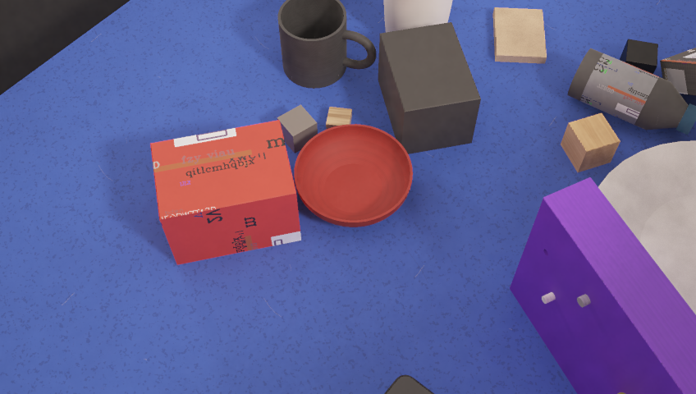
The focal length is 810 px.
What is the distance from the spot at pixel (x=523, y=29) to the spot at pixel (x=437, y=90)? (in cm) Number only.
19.3
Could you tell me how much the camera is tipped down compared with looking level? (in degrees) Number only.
58
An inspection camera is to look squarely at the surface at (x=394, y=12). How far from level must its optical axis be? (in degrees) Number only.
3
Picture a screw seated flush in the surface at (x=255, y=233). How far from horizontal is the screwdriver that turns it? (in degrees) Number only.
0
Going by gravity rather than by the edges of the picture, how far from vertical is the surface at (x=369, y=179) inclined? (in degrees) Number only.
90
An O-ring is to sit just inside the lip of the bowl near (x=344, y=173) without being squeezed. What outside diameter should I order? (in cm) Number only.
11.3
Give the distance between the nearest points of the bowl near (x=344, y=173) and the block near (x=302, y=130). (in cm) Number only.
1.4
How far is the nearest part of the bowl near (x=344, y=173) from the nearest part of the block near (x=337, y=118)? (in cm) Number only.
1.5
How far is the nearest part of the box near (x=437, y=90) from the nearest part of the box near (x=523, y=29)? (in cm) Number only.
5.8
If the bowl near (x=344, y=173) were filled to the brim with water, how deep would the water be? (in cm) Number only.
3.0
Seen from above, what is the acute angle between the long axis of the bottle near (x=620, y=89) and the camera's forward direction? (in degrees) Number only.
58
